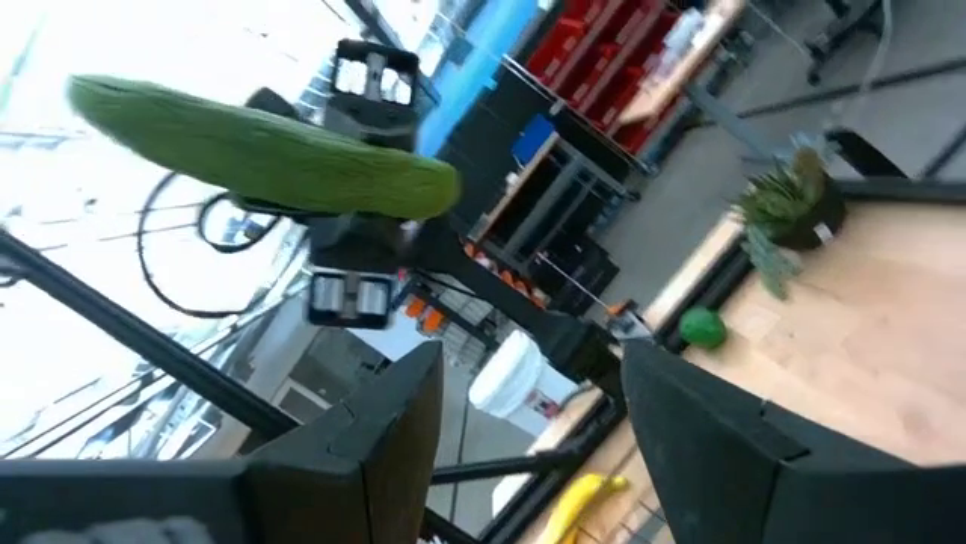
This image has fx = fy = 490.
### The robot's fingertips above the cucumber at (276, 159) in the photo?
No.

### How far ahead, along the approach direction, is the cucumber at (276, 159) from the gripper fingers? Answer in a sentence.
The remaining forward travel before the fingers are even with the cucumber at (276, 159) is 0.117 meters.

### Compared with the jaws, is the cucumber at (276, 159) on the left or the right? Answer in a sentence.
Compared with the jaws, the cucumber at (276, 159) is off to the left.

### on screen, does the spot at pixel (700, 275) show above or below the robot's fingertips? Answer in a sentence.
The spot at pixel (700, 275) appears above the robot's fingertips in the image.

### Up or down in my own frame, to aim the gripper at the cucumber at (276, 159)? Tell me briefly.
Shift up.

